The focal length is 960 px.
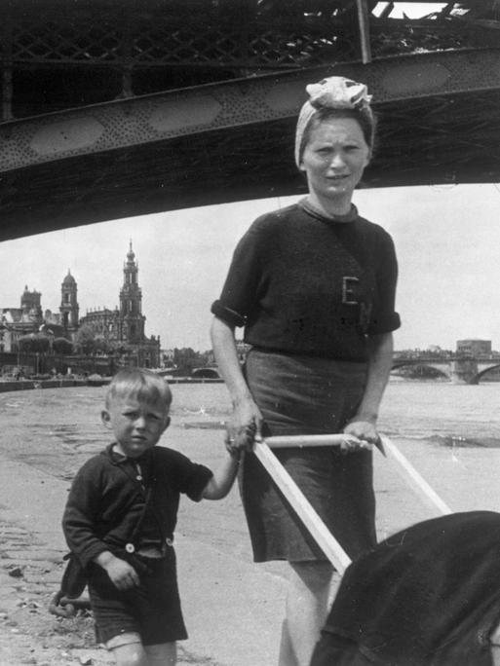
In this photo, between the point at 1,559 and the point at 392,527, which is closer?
the point at 1,559

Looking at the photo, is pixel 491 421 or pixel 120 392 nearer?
pixel 120 392

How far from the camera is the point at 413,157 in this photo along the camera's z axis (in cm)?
1381

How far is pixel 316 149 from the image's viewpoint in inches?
95.3

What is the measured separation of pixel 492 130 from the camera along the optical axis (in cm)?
1275

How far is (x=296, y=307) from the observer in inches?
93.5

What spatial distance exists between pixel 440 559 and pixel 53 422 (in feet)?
59.5

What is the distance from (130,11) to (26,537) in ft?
25.5

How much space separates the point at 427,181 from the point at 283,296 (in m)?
13.2

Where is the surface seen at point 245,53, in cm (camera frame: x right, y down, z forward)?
(-6, -325, 1110)

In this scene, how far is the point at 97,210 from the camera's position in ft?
47.5

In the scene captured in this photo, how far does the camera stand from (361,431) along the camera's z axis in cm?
233

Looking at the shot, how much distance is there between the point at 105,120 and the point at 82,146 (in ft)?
1.24

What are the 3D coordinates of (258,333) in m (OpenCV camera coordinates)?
(0.02, 0.00, 2.42)

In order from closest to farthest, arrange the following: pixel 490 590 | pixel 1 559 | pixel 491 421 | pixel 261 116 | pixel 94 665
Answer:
pixel 490 590 < pixel 94 665 < pixel 1 559 < pixel 261 116 < pixel 491 421

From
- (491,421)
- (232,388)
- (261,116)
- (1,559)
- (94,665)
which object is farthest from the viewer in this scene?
(491,421)

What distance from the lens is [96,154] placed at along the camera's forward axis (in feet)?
32.6

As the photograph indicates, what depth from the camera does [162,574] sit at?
2395 millimetres

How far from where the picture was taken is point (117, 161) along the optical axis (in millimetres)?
10688

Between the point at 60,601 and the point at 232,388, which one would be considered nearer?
the point at 232,388

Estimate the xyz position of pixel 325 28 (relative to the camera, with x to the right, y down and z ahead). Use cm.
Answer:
(91, -367, 1153)

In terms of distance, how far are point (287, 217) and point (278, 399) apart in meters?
0.46

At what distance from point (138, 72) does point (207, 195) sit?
7.85 feet
